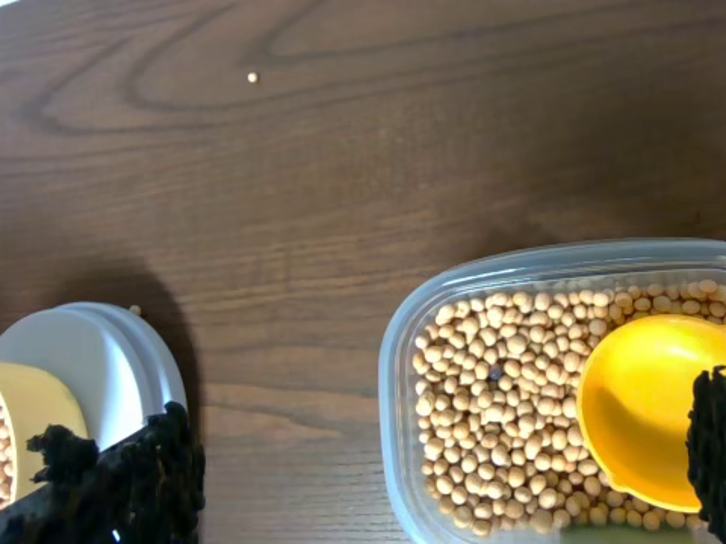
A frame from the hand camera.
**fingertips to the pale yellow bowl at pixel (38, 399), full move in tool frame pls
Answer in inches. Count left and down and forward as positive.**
7.8, 3.6, 4.8

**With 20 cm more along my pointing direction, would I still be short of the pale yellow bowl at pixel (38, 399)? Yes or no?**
No.

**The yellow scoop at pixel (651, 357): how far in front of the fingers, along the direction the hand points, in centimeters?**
7.9

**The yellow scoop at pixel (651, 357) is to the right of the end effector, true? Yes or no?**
Yes.

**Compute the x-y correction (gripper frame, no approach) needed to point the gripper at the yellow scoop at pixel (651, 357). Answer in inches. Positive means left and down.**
-3.2, 1.3

